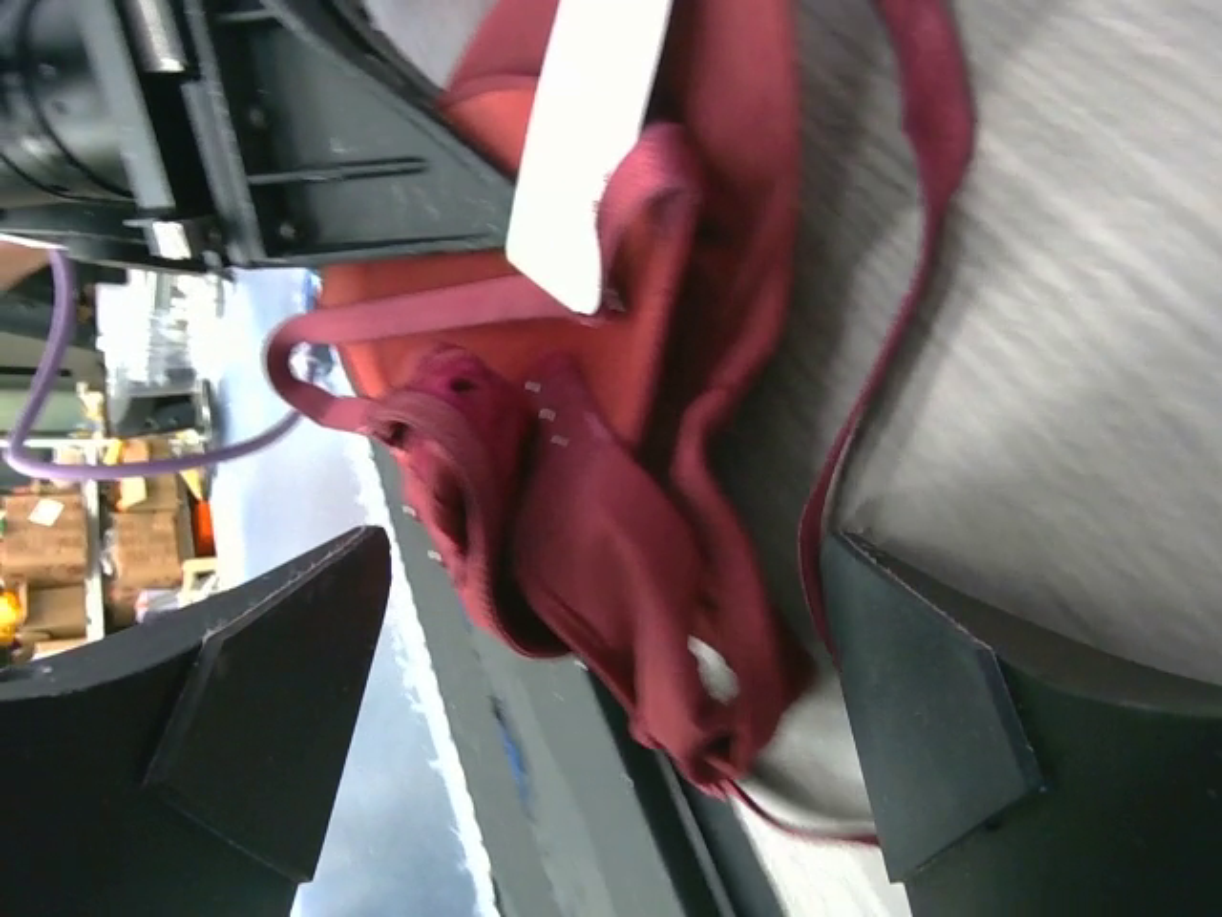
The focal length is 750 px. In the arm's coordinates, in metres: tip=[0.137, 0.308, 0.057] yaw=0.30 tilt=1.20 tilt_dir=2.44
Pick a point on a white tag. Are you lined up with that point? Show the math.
White tag: pixel (604, 46)
Going straight down, the gripper lands at: (599, 548)
Offset right in the picture ~ 0.008 m
Offset up in the picture ~ 0.096 m
Picture right, in the arm's axes = (cos(yaw), sin(yaw)) = (cos(0.30), sin(0.30)) = (0.955, 0.296)
Picture up, in the arm's axes = (-sin(yaw), cos(yaw)) = (-0.296, 0.955)
Move = offset right * picture right + offset up * picture up = 0.008 * (0.955, 0.296) + 0.096 * (-0.296, 0.955) = (-0.021, 0.094) m
Goal = tip + move = (0.137, 0.308) + (-0.021, 0.094) = (0.116, 0.402) m
Distance to move = sqrt((-0.021)**2 + 0.094**2) = 0.096 m
Lined up (within 0.02 m)? 0.096 >= 0.02, so no
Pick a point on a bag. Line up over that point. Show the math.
Bag: pixel (548, 430)
Going straight down, the gripper lands at: (599, 548)
Offset right in the picture ~ -0.017 m
Offset up in the picture ~ 0.024 m
Picture right, in the arm's axes = (cos(yaw), sin(yaw)) = (cos(0.30), sin(0.30)) = (0.955, 0.296)
Picture up, in the arm's axes = (-sin(yaw), cos(yaw)) = (-0.296, 0.955)
Move = offset right * picture right + offset up * picture up = -0.017 * (0.955, 0.296) + 0.024 * (-0.296, 0.955) = (-0.023, 0.018) m
Goal = tip + move = (0.137, 0.308) + (-0.023, 0.018) = (0.114, 0.326) m
Distance to move = sqrt((-0.023)**2 + 0.018**2) = 0.029 m
Lined up before the move (within 0.02 m)? 0.029 >= 0.02, so no
